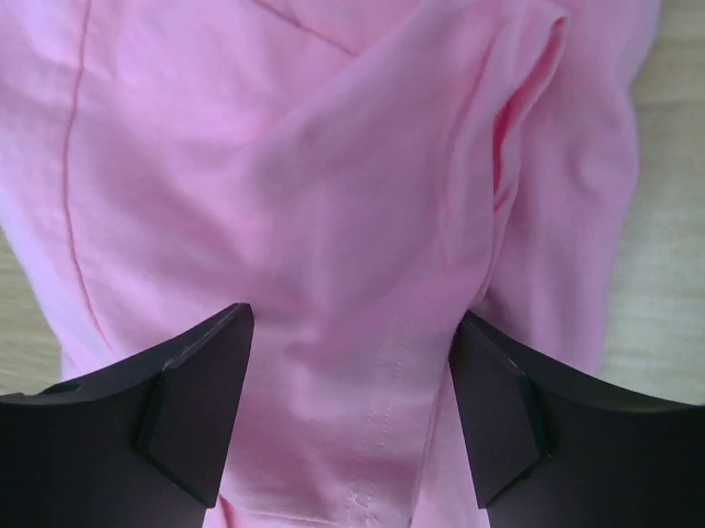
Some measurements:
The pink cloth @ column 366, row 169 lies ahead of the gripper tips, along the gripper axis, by 0.025 metres.
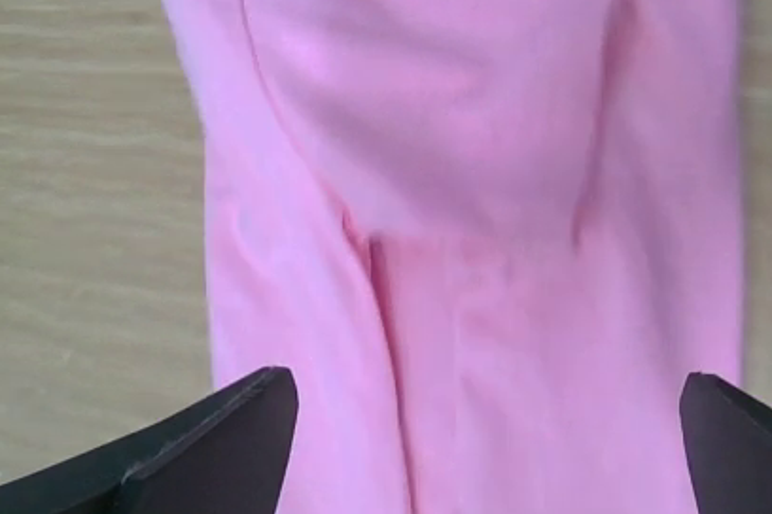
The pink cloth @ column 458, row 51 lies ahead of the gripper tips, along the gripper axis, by 0.173 metres.
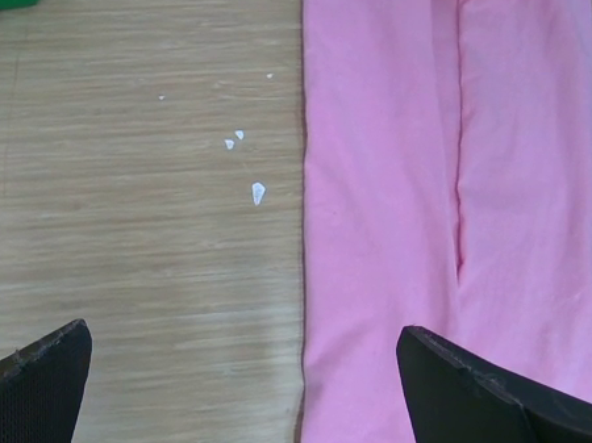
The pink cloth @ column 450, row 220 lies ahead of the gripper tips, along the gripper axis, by 0.194 metres.
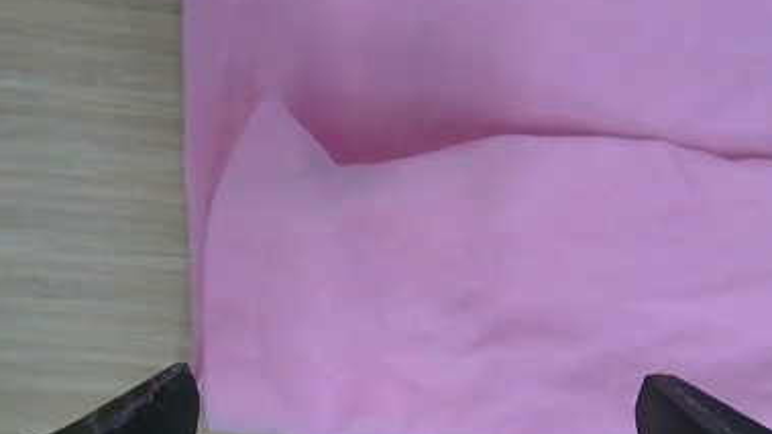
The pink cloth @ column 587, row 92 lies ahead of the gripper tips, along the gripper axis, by 0.133 metres.
